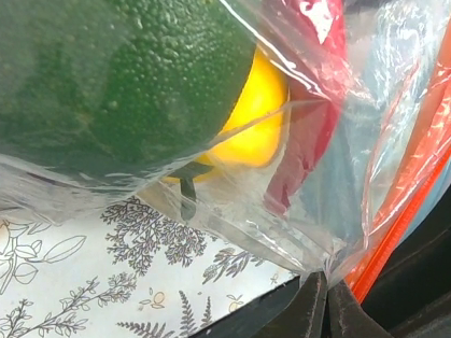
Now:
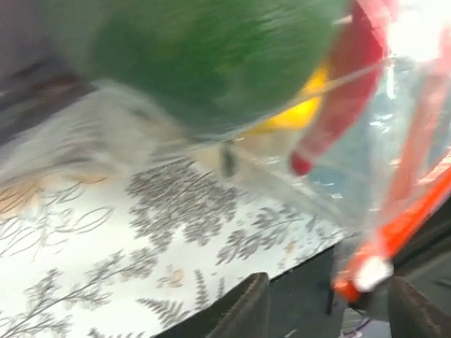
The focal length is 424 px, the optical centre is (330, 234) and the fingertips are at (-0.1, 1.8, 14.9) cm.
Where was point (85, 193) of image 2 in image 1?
[55, 223]
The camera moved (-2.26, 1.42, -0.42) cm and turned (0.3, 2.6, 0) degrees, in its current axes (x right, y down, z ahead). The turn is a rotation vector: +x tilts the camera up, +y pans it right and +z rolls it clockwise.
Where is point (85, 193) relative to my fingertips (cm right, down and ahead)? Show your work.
In image 1: (55, 223)
Lens distortion: small
With the camera's turn undone = (55, 223) rotated by (-0.3, -2.6, 0) degrees = (27, 225)
Disparity in x = 27 - 85 = -58 px
Pixels from centre = 27 - 330 = -303 px
Depth = (focal length × move right - pixels from centre × move ahead) / disparity = (424 × (-2.26) - (-303) × (-0.42)) / (-58) = (-958.24 - 127.26) / (-58) = -1085.5 / (-58) = 18.7 cm
Right of the camera ≈ -11.0 cm
Down from the camera ≈ -1.8 cm
Offset = (right, down, depth) - fingertips = (-11.0, -1.8, 18.7) - (-0.1, 1.8, 14.9) = (-10.9, -3.6, 3.8) cm
Between the fingers? no
